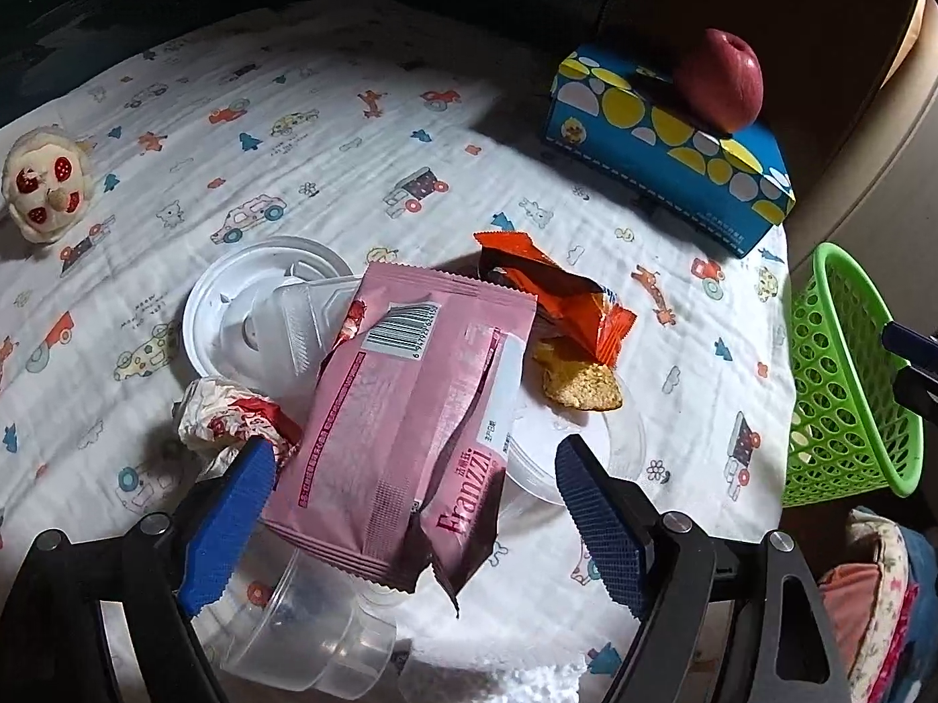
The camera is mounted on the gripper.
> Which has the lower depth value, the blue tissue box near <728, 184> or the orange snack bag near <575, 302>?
The orange snack bag.
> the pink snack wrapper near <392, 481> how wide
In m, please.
Approx. 0.067 meters.
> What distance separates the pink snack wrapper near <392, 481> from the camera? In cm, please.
Approx. 11.6 centimeters.
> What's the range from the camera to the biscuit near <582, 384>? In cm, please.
Approx. 19.7 centimeters.
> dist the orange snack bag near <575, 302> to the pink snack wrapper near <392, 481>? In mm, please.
Approx. 123 millimeters.
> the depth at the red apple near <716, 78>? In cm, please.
Approx. 19.7 centimeters.
